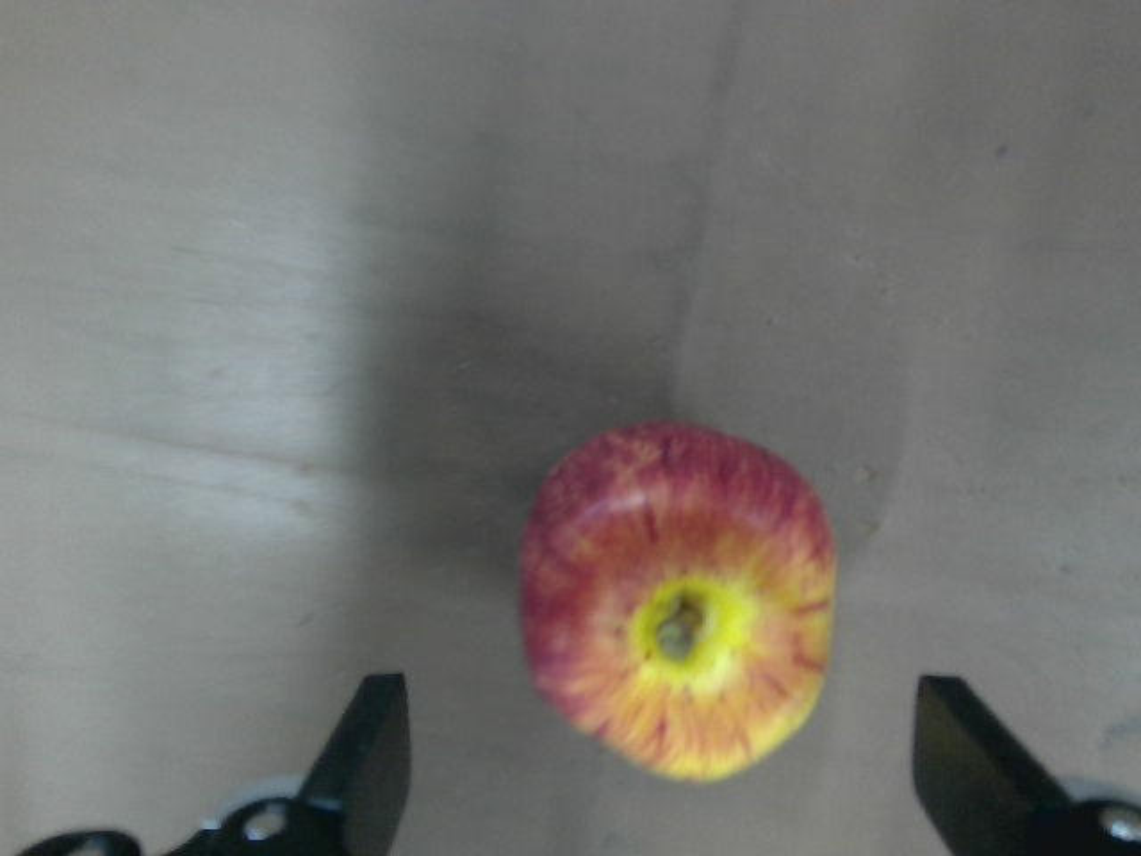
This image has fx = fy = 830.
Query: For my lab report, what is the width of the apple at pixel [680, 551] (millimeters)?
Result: 72 mm, roughly.
